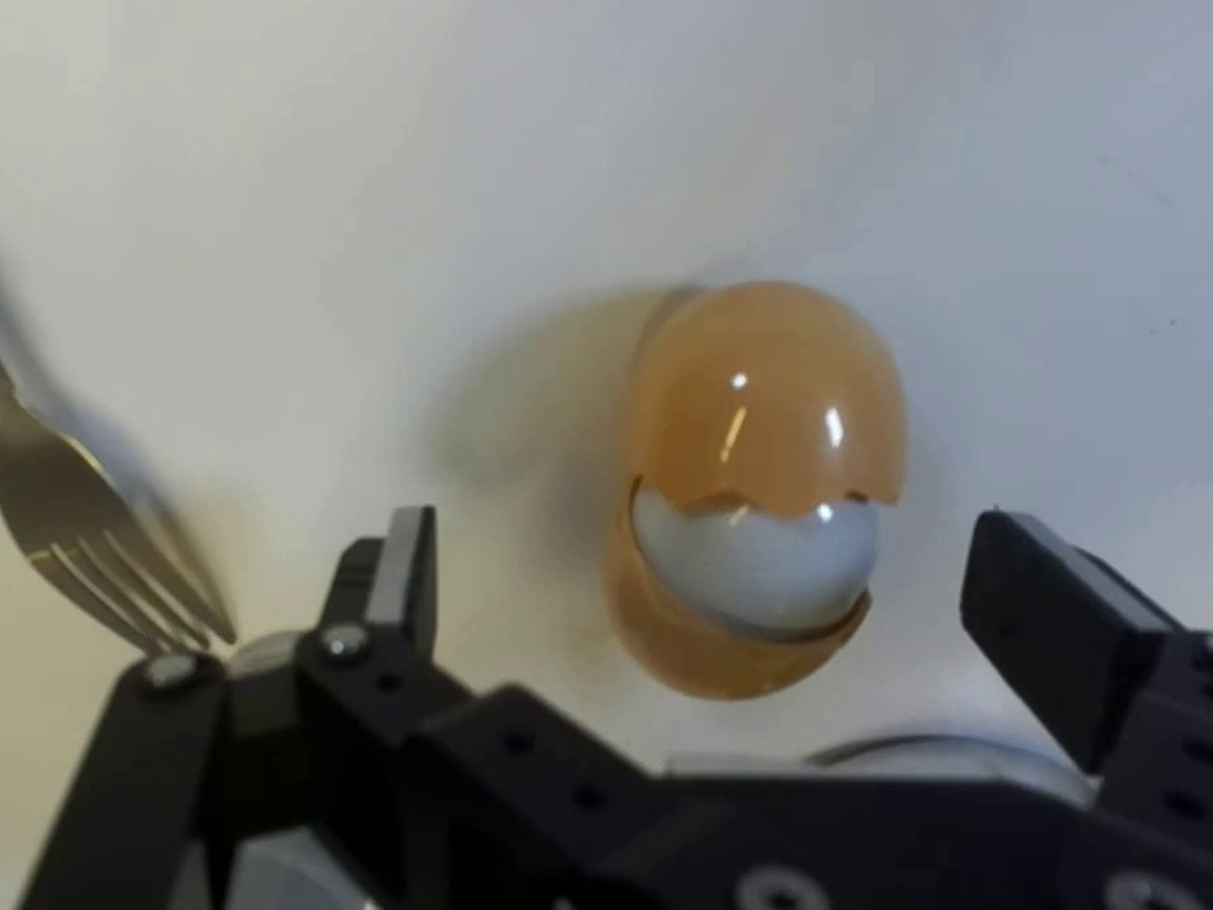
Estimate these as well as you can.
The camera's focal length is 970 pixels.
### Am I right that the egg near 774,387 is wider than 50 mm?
no

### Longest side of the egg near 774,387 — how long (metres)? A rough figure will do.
0.07 m

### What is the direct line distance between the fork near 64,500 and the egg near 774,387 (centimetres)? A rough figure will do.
13 cm

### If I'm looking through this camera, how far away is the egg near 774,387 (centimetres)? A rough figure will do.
14 cm

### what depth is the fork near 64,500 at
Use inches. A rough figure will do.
7 in

